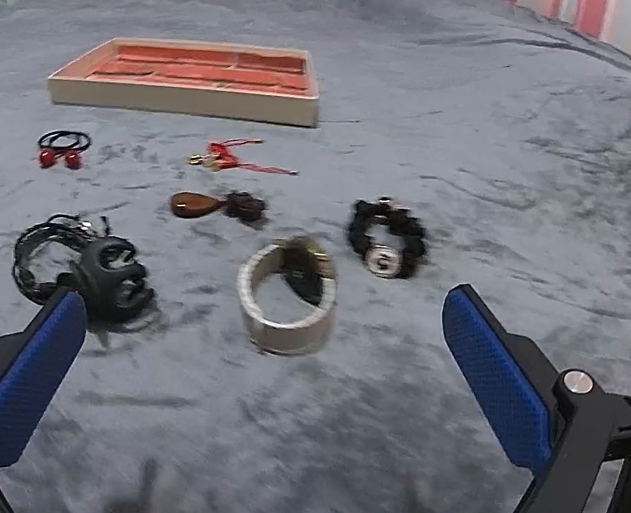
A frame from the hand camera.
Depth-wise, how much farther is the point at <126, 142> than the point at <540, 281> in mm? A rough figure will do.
58 millimeters
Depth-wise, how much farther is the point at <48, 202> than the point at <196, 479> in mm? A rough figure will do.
120 millimeters
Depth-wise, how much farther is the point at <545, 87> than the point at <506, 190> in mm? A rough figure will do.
159 millimeters
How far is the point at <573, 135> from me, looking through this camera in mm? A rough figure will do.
487 millimeters
